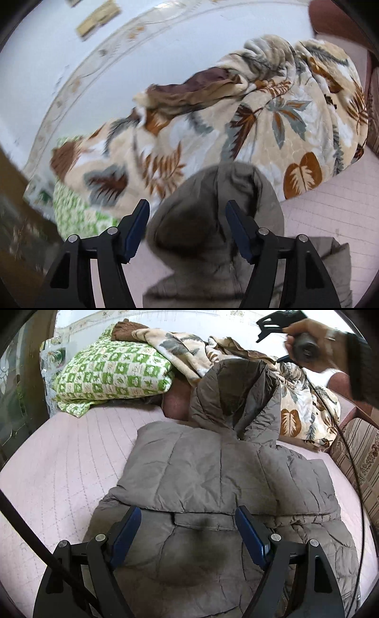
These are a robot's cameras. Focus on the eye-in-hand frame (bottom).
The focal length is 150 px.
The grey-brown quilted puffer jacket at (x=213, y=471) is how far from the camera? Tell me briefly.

Roughly 7.2 inches.

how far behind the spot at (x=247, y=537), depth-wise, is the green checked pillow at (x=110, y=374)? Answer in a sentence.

The gap is 9.5 inches.

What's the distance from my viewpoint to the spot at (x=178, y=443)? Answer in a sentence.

That's 8.7 inches.

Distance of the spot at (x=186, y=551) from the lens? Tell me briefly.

Depth: 5.6 inches.

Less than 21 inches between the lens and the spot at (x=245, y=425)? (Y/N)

Y.

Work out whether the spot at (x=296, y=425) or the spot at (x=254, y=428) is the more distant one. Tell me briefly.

Farther: the spot at (x=296, y=425)

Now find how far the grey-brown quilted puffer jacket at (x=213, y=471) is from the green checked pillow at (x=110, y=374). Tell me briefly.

Straight line: 16.3 inches.

